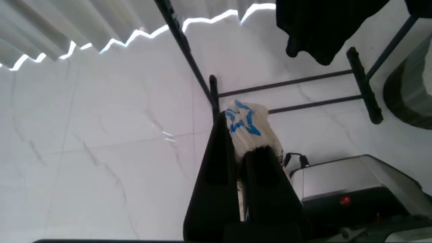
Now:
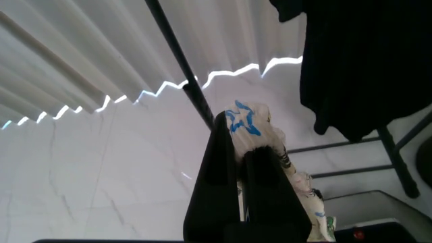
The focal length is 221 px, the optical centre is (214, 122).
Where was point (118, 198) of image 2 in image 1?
[90, 142]
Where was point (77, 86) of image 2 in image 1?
[34, 25]
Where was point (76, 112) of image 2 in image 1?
[37, 61]
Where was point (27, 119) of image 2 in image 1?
out of view
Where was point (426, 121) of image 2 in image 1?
[395, 39]
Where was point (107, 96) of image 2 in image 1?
[72, 41]
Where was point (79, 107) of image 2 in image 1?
[41, 54]
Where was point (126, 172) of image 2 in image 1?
[98, 116]
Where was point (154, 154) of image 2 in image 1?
[126, 98]
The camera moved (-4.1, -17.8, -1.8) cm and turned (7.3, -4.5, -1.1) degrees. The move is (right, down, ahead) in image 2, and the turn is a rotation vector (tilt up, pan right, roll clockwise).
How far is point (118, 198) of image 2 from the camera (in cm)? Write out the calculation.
In image 1: (90, 142)
Lens distortion: small
Without the rotation = (90, 142) rotated by (-7.3, 4.5, 1.1) degrees = (109, 167)
Parallax in y = 167 - 198 = -31 px
Pixels from centre = 167 - 122 = 45 px
Depth = (focal length × move down - pixels from centre × move ahead) / parallax = (221 × (-17.8) - 45 × (-1.8)) / (-31) = (-3933.8 - (-81)) / (-31) = -3852.8 / (-31) = 124.3 cm
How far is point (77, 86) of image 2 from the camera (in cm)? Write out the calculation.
In image 1: (34, 25)
Lens distortion: small
Without the rotation = (34, 25) rotated by (-7.3, 4.5, 1.1) degrees = (70, 58)
Parallax in y = 58 - 86 = -28 px
Pixels from centre = 58 - 122 = -64 px
Depth = (focal length × move down - pixels from centre × move ahead) / parallax = (221 × (-17.8) - (-64) × (-1.8)) / (-28) = (-3933.8 - 115.2) / (-28) = -4049 / (-28) = 144.6 cm
